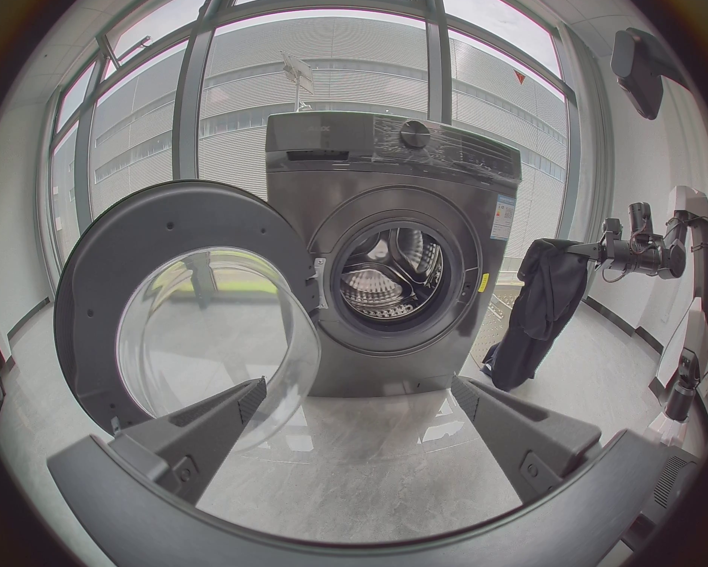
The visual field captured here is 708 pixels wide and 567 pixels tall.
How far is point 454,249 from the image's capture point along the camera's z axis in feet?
1.406

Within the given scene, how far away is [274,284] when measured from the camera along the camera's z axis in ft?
0.863

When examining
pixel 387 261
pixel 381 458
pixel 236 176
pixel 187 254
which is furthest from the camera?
pixel 236 176

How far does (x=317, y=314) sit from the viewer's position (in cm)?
42.8

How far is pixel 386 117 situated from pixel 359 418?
825 mm

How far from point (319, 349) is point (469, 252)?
0.407m

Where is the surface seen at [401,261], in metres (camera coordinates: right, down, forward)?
(0.179, -0.081, 0.714)

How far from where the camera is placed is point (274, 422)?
253 mm

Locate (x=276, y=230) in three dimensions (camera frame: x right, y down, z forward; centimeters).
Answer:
(-12.0, -8.1, 28.4)

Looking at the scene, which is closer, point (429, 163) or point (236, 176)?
point (429, 163)

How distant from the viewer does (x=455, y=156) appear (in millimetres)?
324

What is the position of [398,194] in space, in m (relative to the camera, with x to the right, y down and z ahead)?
(0.091, -0.182, 0.370)

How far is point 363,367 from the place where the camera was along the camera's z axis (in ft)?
1.864

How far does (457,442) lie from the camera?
0.474 m

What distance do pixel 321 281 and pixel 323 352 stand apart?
0.717 ft

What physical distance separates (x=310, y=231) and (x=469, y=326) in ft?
1.696

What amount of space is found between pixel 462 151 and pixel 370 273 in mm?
496

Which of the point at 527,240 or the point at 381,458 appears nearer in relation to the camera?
the point at 381,458

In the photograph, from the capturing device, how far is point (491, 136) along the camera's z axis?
0.909 metres

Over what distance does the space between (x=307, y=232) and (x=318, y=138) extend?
188 mm

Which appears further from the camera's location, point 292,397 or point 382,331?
point 382,331

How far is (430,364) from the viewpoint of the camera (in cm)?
58.2

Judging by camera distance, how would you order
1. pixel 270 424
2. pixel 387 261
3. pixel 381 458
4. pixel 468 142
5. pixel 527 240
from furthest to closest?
pixel 527 240
pixel 387 261
pixel 381 458
pixel 468 142
pixel 270 424
